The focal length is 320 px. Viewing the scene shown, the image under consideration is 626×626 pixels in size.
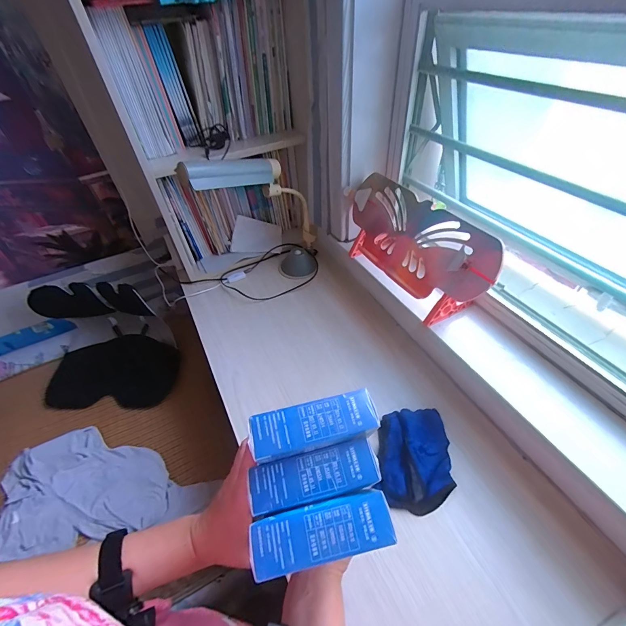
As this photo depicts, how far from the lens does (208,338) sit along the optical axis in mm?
962

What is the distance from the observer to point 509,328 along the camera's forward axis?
27.80 inches

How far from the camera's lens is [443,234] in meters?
0.683

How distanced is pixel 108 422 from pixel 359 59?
1273 millimetres

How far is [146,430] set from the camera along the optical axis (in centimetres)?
105.4

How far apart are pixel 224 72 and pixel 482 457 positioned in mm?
1110

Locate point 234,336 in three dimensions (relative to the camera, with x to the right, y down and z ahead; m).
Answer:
(-0.234, 0.070, 0.955)

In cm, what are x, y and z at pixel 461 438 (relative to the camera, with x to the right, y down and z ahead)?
(32.0, 27.0, 69.1)

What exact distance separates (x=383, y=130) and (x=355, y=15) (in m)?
0.237

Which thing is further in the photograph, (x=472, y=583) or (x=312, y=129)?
(x=312, y=129)

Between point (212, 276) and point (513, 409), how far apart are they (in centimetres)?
91.6

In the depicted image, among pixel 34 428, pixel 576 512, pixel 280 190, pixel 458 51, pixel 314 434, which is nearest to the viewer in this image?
pixel 314 434

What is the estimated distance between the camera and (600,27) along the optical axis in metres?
0.521

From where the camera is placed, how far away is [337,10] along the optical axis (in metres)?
0.630

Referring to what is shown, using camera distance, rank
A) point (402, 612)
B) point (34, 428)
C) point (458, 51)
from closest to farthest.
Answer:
1. point (402, 612)
2. point (458, 51)
3. point (34, 428)

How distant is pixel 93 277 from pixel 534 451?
4.766 ft

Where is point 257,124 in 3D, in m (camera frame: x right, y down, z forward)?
(-0.163, -0.553, 0.940)

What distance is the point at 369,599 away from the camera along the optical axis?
1.695 ft

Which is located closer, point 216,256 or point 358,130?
point 358,130

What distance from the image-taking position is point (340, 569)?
0.389m

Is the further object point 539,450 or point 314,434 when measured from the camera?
point 539,450

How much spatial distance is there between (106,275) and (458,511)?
134.3 centimetres

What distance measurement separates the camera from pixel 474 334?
2.356ft
